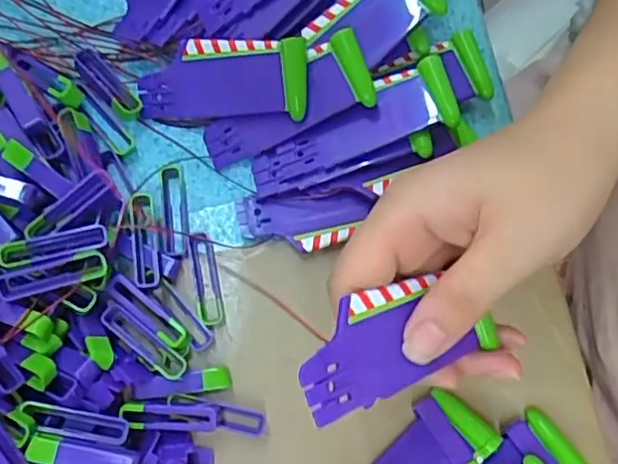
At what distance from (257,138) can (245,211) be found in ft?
0.12

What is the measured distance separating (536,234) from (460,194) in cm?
2.8

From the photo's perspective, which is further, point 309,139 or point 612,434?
point 612,434

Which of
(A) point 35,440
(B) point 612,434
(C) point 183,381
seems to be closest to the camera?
(A) point 35,440

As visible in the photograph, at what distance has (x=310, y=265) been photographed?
0.33 metres

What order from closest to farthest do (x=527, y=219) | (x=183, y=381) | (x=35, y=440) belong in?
1. (x=527, y=219)
2. (x=35, y=440)
3. (x=183, y=381)

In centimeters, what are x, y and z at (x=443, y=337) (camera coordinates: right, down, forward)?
(4.8, 3.8, 22.8)

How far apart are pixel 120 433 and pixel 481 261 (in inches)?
6.86

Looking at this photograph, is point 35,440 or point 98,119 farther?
point 98,119

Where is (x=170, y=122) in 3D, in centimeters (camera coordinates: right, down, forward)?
(-7.2, -5.7, 33.4)

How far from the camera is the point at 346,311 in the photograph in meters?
0.23

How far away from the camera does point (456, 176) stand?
0.744 ft

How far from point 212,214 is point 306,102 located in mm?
74

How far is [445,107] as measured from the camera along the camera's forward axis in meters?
0.31

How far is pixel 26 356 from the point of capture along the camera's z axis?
27.5cm

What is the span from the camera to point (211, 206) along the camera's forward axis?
1.079ft

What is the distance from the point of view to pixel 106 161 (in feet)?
1.07

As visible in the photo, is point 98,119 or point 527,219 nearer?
point 527,219

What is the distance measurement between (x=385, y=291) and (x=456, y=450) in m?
0.10

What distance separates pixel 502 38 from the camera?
0.78 metres

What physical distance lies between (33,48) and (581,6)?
69.5cm

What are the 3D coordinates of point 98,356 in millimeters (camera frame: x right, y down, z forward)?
(-94, 56, 281)

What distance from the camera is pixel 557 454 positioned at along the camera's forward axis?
0.29 metres
